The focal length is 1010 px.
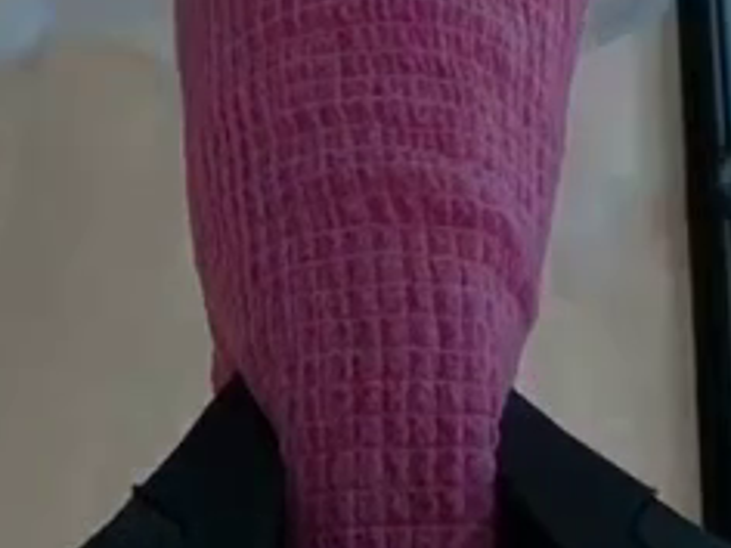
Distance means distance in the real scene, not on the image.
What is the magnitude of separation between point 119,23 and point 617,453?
0.275m

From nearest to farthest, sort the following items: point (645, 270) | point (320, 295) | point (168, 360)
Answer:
point (320, 295)
point (168, 360)
point (645, 270)

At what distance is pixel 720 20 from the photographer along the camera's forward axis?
568mm

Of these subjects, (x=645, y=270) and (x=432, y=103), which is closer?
(x=432, y=103)

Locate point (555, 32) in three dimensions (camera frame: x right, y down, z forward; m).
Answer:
(0.020, -0.026, 0.110)

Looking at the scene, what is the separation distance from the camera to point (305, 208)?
0.309 ft

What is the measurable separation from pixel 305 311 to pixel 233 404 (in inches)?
0.42

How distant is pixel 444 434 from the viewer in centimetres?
8.6

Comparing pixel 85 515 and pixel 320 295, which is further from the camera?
pixel 85 515

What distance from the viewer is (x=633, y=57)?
53.0cm

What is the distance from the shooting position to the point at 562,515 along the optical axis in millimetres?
73

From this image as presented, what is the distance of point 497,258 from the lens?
0.096m

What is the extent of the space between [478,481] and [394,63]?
1.59 inches

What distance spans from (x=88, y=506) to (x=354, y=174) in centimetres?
21.4

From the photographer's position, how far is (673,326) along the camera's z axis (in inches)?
19.54

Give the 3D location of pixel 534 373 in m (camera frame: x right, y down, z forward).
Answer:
(0.067, 0.040, 0.421)

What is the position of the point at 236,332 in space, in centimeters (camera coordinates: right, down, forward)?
(-1.3, 0.6, 9.6)

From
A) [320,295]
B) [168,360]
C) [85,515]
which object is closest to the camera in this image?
[320,295]

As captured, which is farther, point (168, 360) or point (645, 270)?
point (645, 270)

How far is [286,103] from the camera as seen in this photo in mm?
98

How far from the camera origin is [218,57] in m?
0.104

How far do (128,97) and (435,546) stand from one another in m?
0.261
